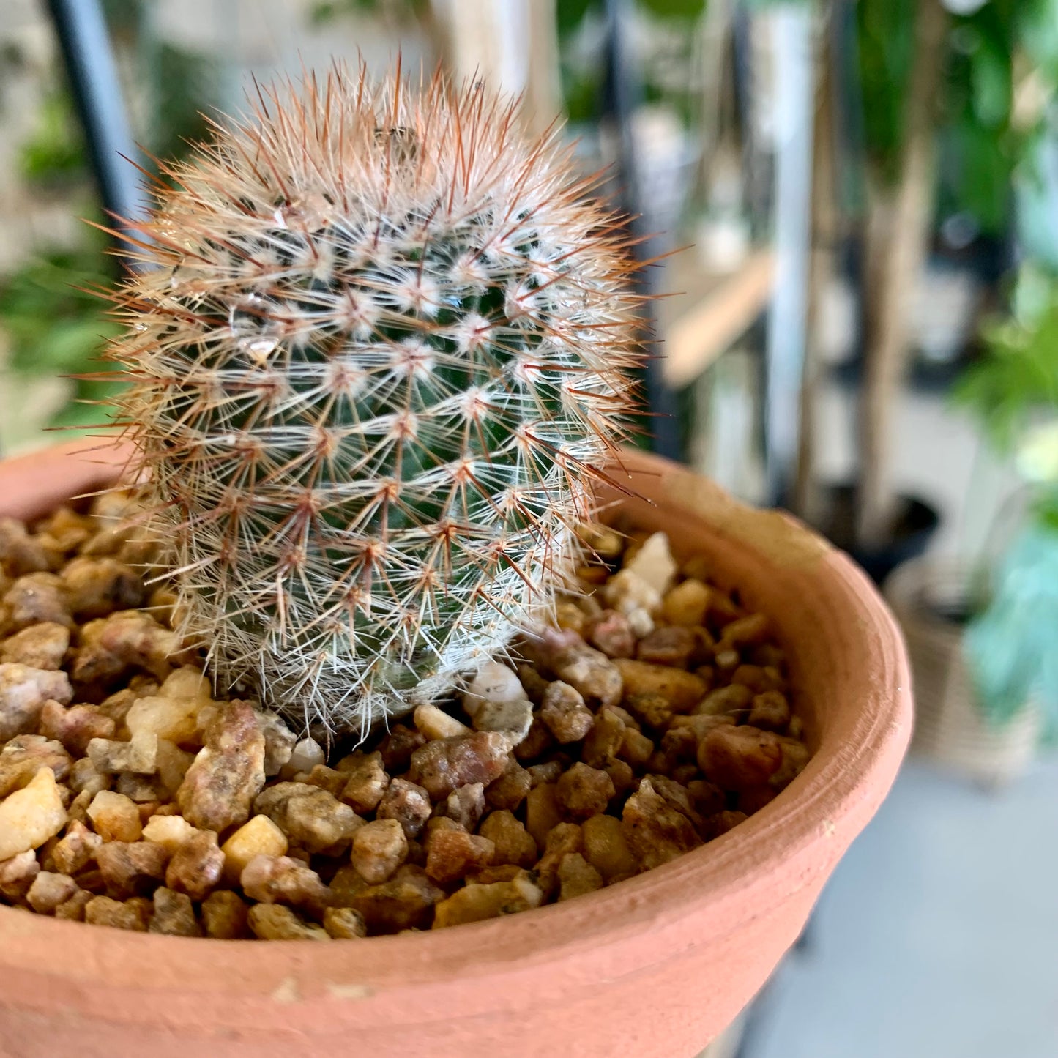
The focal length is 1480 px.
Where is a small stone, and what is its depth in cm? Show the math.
Location: (225, 770)
Opposite edges: (204, 829), (247, 703)
Size in pixels = sqrt((247 - 204)^2 + (829 - 703)^2) = 133 px
Real size ≈ 1.4 cm
Distance from the camera = focal length * real size / size in pixels = 1480 * 1.4 / 133 = 15.6 cm
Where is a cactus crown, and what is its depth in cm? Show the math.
Location: (371, 384)
Opposite edges: (334, 728), (398, 72)
Size in pixels = sqrt((398 - 334)^2 + (728 - 72)^2) = 659 px
Real size ≈ 6.6 cm
Distance from the camera = focal length * real size / size in pixels = 1480 * 6.6 / 659 = 14.8 cm
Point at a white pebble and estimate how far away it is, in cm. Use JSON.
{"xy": [654, 563], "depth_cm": 19.2}
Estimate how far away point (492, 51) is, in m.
0.261
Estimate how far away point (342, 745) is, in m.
0.169
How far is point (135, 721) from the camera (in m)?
0.161
